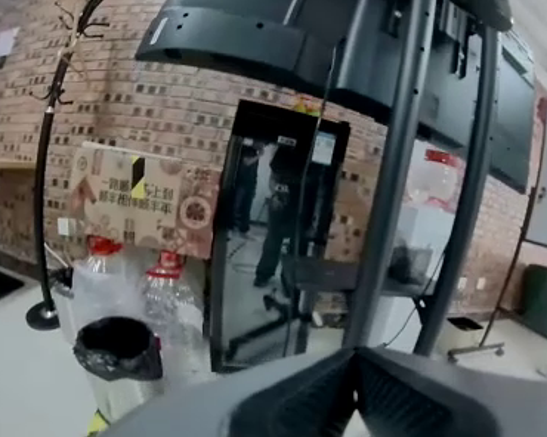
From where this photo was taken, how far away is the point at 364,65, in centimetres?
35.9 cm
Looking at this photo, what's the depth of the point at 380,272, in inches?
12.4 in
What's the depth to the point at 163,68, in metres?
1.021 m
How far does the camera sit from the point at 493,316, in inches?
30.8 in
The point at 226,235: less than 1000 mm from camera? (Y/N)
Y
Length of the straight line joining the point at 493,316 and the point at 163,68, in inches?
87.2 in
